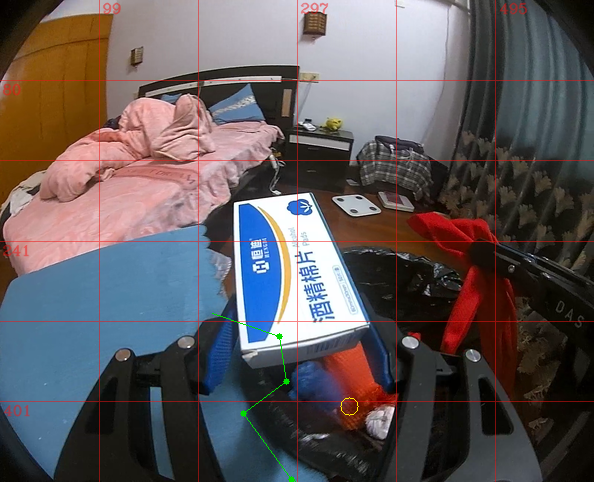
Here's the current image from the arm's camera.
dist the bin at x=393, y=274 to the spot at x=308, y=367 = 20.8 cm
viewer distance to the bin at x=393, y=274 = 36.6 cm
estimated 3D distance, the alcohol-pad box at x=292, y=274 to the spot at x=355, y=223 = 139.6 cm
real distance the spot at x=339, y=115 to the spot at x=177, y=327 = 199.9 cm
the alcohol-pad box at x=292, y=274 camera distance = 10.6 cm
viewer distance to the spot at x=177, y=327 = 24.4 cm
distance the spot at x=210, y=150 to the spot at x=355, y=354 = 108.9 cm
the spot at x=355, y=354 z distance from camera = 31.3 cm
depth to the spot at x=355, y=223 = 144.4 cm
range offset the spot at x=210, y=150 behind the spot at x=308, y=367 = 74.1 cm
